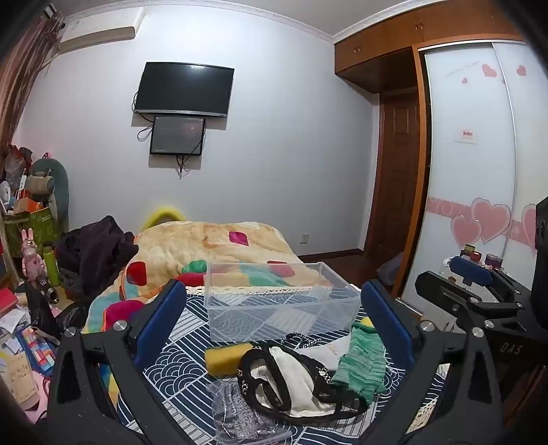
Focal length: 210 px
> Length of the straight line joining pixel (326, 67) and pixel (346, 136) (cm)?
Around 77.5 centimeters.
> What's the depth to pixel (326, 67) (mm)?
Around 1700 millimeters.
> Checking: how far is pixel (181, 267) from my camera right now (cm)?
Around 66.0 centimeters.
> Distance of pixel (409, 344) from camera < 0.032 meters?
No.
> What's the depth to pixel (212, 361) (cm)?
Around 20.8 centimeters.
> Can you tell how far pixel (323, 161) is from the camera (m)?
Around 1.938 meters.
